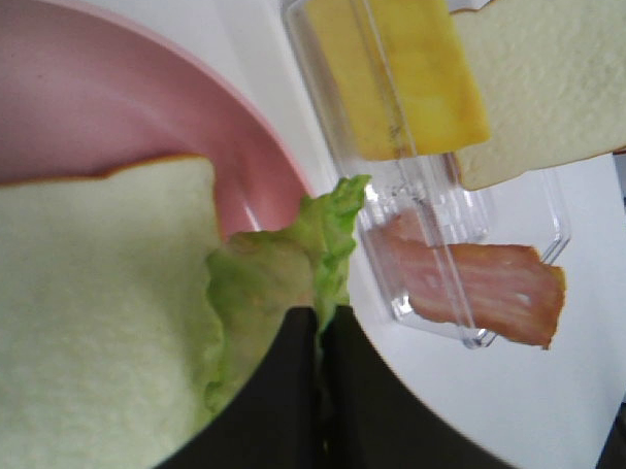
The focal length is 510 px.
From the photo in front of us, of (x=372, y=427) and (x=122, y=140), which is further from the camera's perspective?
(x=122, y=140)

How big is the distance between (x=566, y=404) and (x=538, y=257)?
0.293m

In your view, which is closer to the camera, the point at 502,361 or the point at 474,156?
the point at 474,156

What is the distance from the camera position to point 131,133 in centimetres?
17.7

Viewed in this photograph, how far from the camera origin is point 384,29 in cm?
20.1

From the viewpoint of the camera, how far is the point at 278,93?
0.777 feet

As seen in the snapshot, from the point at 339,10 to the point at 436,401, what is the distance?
225mm

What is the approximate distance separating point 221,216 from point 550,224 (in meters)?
0.228

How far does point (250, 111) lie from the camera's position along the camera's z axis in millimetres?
181

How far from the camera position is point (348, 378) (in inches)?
3.39

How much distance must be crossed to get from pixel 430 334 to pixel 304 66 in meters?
0.172

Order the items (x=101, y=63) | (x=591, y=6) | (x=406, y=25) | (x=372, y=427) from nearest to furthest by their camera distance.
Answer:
(x=372, y=427), (x=101, y=63), (x=406, y=25), (x=591, y=6)

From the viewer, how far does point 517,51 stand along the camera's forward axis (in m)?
0.275

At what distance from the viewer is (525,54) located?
274 mm

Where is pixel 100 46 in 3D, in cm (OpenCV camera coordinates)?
(-6.6, -5.8, 15.7)

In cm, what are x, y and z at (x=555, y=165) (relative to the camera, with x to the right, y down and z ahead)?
(13.9, -4.0, 29.2)

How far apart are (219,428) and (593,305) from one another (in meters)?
0.498

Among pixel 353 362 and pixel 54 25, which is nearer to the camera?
pixel 353 362

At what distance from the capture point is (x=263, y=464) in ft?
0.208

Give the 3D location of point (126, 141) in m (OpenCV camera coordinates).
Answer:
(-0.065, -0.032, 0.176)

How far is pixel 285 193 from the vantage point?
0.200m

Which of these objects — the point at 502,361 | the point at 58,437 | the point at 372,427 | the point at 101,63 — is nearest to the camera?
the point at 372,427

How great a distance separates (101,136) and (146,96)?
2.0cm
